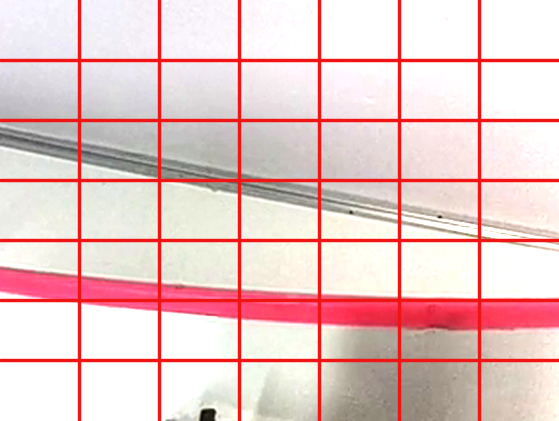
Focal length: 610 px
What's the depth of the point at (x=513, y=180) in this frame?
Roughly 50.4 centimetres from the viewpoint.

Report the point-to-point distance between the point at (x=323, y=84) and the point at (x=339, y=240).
I get 13.2 centimetres.

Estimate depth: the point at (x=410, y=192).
55.3 centimetres.

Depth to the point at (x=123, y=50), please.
Somewhere near 56.4 centimetres.

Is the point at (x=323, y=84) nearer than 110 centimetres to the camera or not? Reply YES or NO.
YES.

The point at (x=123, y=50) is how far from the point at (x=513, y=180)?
Looks like 38.1 centimetres.

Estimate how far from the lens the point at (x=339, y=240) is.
Roughly 51.3 centimetres.

